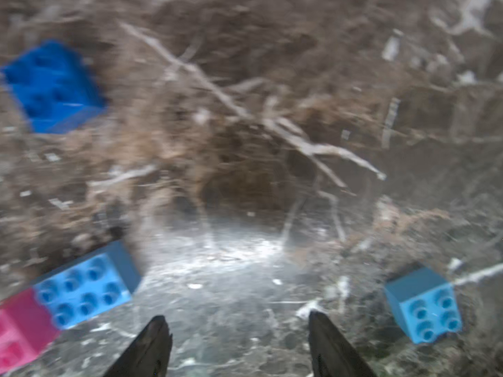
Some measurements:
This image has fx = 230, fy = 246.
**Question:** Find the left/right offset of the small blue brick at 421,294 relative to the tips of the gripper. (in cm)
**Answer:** Close to 11.3 cm right.

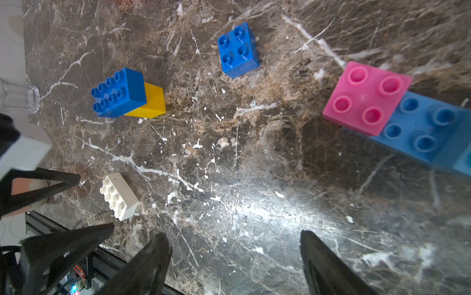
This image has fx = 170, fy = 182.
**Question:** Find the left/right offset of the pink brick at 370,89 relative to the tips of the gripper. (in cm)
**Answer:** Close to 7.6 cm right.

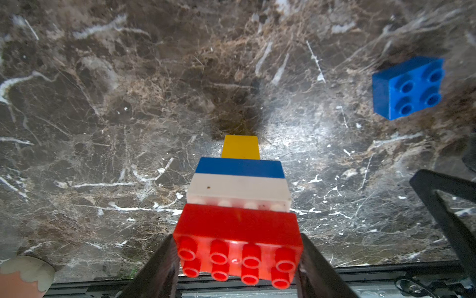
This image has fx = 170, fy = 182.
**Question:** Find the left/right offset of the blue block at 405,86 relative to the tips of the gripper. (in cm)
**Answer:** Close to 12.1 cm right.

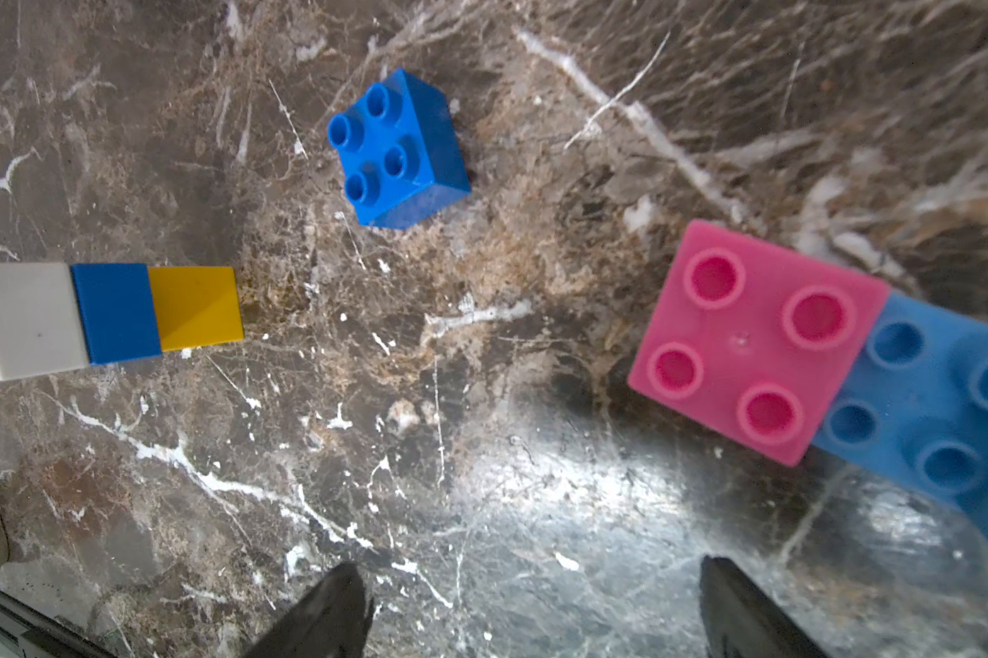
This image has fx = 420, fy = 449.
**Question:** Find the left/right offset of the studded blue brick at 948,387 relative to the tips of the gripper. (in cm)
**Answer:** Close to 7.6 cm right.

